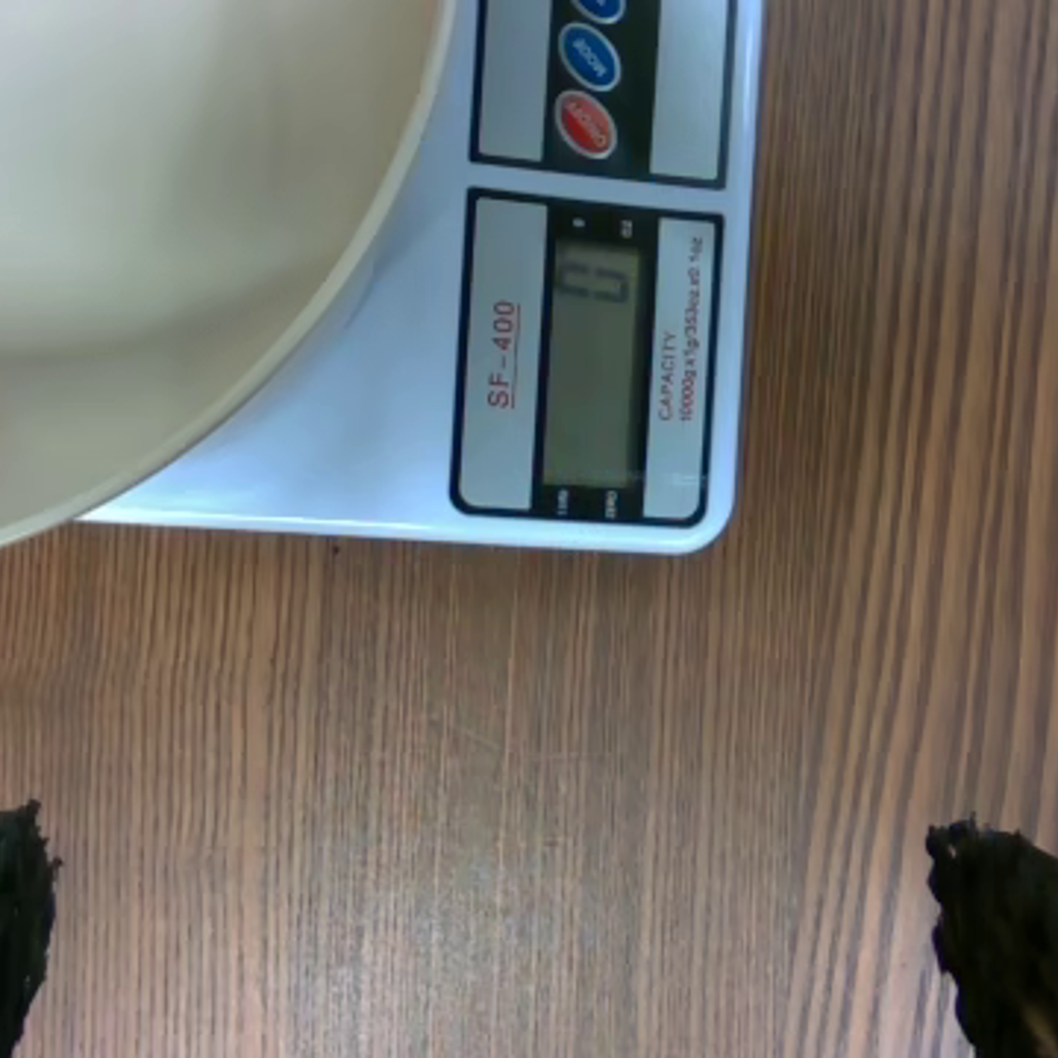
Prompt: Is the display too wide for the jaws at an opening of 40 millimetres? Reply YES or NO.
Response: NO

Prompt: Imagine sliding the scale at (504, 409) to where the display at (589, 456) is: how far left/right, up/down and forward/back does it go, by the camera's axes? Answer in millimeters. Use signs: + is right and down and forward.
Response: [18, 10, 3]

